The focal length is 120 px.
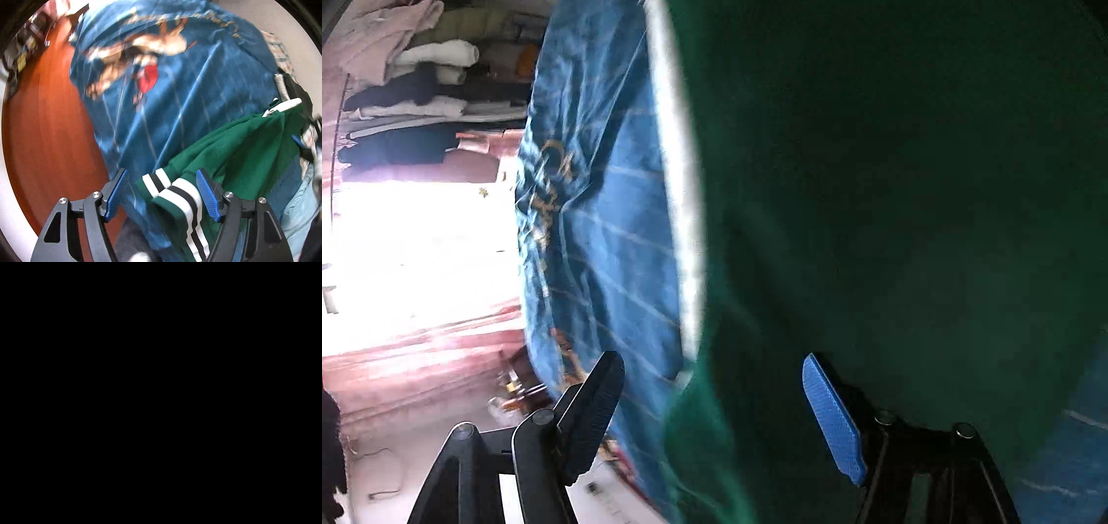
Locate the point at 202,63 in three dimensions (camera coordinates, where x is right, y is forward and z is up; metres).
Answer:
(0.096, 0.240, 0.171)

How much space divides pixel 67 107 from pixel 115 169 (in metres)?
0.610

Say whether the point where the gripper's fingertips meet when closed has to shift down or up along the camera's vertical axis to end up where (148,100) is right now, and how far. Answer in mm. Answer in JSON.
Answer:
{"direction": "up", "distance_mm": 95}

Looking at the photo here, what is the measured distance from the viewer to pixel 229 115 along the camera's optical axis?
0.254 metres

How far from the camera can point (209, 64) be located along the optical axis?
24.1cm

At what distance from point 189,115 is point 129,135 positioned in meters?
0.107

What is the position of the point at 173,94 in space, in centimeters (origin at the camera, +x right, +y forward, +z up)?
(2.1, 20.7, 7.3)

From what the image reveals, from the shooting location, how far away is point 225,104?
0.251 meters

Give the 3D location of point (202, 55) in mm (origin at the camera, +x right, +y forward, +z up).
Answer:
(101, 245, 199)

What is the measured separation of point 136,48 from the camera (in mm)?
204

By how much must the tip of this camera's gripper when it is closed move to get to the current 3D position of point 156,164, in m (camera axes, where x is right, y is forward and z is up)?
(-0.008, 0.074, -0.013)

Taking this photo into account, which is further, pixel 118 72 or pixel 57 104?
pixel 57 104

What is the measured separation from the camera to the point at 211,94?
23.6 centimetres

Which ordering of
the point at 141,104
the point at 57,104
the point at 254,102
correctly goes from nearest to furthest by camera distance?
the point at 141,104, the point at 254,102, the point at 57,104

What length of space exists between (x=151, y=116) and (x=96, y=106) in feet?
0.380

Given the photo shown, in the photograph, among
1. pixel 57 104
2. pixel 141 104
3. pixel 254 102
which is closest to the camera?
pixel 141 104

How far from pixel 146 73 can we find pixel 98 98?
0.103 m

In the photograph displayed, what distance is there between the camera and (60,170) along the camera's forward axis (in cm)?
52.0

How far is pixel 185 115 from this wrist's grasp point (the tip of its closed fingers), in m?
0.114

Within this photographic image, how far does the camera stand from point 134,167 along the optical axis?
0.203 metres

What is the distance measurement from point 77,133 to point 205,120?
0.643m

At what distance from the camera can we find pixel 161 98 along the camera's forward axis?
0.657 feet

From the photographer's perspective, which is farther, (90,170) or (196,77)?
(90,170)

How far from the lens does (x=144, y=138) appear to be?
0.645 feet

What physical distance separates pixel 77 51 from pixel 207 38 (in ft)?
1.221

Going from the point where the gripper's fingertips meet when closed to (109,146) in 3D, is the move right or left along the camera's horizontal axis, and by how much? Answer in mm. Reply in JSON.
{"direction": "left", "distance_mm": 97}

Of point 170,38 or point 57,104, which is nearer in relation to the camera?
point 170,38
